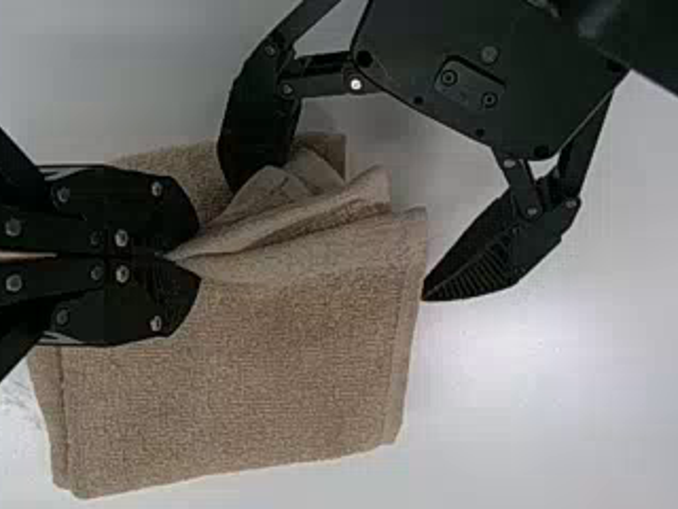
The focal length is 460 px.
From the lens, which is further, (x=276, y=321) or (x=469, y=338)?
(x=469, y=338)

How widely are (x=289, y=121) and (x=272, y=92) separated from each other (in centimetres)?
1.4

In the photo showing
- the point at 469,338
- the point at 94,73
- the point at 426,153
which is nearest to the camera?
the point at 94,73

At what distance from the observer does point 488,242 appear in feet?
0.68

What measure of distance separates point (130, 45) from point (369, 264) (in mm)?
148

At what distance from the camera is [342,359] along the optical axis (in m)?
0.24

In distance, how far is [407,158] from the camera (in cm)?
25.7

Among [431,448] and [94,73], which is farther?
[431,448]

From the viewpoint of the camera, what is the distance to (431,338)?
1.022 ft

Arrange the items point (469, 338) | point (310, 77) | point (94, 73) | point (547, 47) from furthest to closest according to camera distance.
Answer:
point (469, 338) > point (94, 73) > point (310, 77) > point (547, 47)

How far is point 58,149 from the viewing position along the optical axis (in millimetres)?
226

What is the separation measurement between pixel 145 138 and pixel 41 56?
53 millimetres

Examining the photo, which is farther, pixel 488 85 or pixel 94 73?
pixel 94 73

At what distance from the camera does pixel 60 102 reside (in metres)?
0.22

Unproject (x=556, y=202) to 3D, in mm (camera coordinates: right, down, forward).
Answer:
(91, -22, 189)

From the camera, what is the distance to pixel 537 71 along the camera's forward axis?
5.72 inches

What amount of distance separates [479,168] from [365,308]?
0.11m

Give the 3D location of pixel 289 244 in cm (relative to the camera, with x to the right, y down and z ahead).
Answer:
(-2.1, -0.4, 19.5)

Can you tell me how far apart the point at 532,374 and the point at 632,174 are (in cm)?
15.8

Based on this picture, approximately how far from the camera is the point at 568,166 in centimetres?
18.3

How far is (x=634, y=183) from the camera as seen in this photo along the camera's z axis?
0.29 meters

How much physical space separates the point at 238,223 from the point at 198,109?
73mm

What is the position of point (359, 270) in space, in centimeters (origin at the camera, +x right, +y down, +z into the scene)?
(1.0, 0.7, 21.2)
